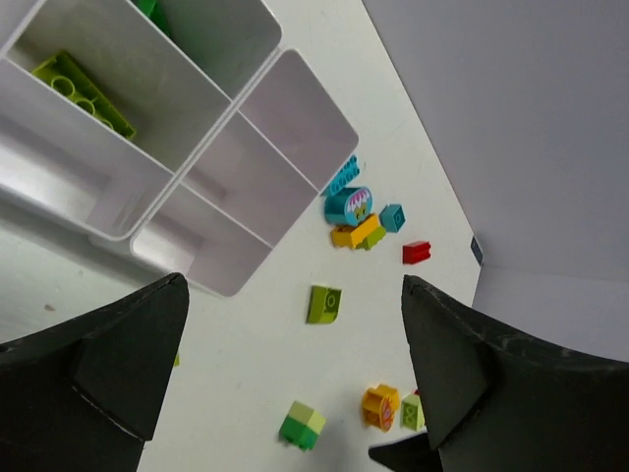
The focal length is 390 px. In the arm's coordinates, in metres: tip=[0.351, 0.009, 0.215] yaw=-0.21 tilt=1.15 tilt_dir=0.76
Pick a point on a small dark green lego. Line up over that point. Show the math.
Small dark green lego: at (324, 297)
Where the gripper would land: (82, 255)
Gap right in the image ≈ 0.257 m
Gap up in the image ≈ -0.064 m
Image right, in the arm's axes = (cos(yaw), sin(yaw)) = (cos(-0.21), sin(-0.21)) = (0.978, -0.208)
Image up, in the arm's axes = (-sin(yaw), cos(yaw)) = (0.208, 0.978)
Move = gap right * image right + gap up * image up = 0.257 * (0.978, -0.208) + (-0.064) * (0.208, 0.978) = (0.238, -0.116) m
Target = tip + move = (0.351, 0.009) + (0.238, -0.116) = (0.589, -0.107) m
Length of the move = sqrt(0.238^2 + (-0.116)^2) = 0.265 m
Lined up to begin with (within 0.02 m)? 0.265 >= 0.02, so no
